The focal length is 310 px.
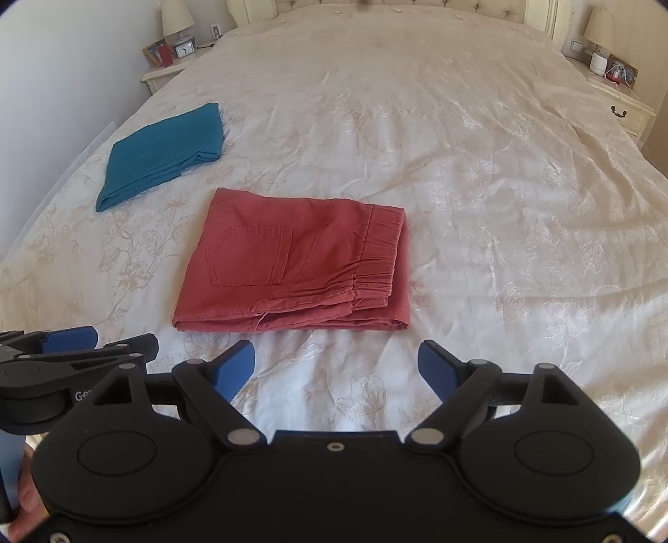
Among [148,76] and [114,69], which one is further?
[148,76]

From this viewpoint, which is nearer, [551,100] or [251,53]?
[551,100]

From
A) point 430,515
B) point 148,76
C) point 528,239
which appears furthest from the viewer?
point 148,76

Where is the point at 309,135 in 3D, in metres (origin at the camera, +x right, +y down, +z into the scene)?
(-0.056, -0.280, 0.595)

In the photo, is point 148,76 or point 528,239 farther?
point 148,76

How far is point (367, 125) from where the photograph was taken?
0.605 metres

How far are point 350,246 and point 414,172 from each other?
0.209 meters

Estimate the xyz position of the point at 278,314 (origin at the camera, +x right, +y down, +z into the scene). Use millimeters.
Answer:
(-69, 49, 364)

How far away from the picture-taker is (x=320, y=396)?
328 millimetres

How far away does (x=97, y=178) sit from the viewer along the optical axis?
24.73 inches

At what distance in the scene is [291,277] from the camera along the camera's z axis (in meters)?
0.389

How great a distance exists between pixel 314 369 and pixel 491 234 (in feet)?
1.034

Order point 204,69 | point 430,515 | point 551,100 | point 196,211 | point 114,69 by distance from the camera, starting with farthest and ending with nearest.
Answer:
point 114,69 → point 204,69 → point 551,100 → point 196,211 → point 430,515

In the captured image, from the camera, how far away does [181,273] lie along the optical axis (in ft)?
1.441

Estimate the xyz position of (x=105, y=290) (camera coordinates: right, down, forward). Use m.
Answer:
(-0.405, 0.032, 0.436)

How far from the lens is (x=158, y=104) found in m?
0.811

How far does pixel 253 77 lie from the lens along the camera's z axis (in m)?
0.818

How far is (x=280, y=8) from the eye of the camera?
1238 millimetres

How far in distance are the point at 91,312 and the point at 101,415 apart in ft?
1.712

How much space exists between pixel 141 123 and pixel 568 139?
1.184 meters

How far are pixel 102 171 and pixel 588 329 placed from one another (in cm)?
110.1

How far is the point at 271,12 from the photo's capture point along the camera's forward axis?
49.52 inches

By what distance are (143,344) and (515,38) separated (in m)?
1.587
